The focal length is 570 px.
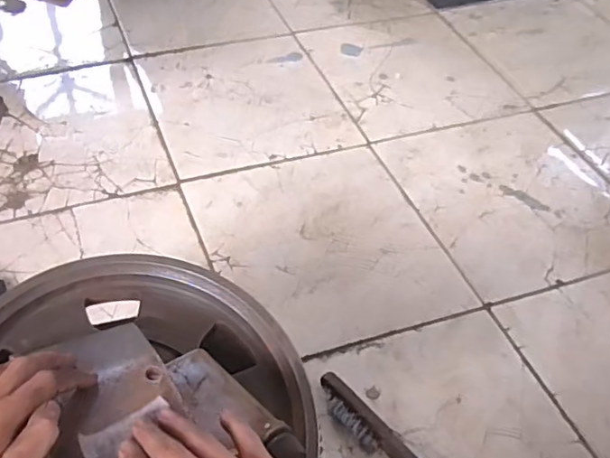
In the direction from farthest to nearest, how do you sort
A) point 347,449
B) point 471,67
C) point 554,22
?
point 554,22 > point 471,67 > point 347,449

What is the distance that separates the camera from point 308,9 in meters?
1.506

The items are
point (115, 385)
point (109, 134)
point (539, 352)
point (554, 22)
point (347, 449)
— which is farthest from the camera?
point (554, 22)

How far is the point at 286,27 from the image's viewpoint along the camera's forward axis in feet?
4.741

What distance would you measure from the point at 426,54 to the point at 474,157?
13.66 inches

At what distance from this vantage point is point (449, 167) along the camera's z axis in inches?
47.69

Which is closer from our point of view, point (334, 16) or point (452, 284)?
point (452, 284)

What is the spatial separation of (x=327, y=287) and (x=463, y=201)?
1.156ft

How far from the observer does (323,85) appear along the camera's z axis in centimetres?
131.0

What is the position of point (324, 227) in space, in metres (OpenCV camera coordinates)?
(0.026, -0.003, 1.042)

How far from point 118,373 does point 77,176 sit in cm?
71.3

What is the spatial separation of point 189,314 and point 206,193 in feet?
1.833

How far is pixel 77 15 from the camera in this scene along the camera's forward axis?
4.443 feet

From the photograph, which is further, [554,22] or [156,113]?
[554,22]

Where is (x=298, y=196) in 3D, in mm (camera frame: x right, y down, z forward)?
(-20, -60, 1086)

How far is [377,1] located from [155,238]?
3.210 ft

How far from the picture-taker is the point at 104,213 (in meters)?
0.982

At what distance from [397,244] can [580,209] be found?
0.380 meters

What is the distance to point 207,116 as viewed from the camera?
1187 millimetres

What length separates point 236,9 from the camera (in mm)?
1473

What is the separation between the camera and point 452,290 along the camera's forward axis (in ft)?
3.354

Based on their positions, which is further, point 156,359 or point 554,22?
point 554,22

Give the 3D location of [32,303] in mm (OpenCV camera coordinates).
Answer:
(-244, 66, 474)
